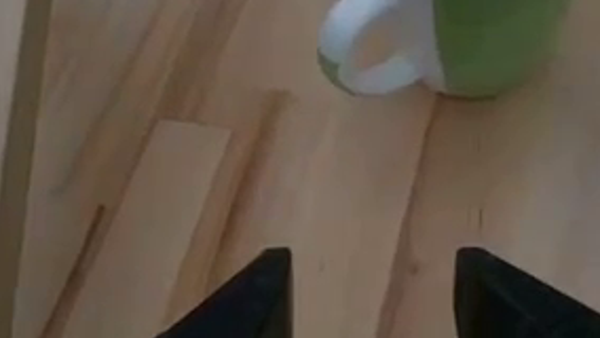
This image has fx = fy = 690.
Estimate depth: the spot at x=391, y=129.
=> 31.1 centimetres.
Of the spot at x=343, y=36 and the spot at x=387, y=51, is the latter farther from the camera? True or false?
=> True.
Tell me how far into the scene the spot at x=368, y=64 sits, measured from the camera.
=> 30.3 centimetres.
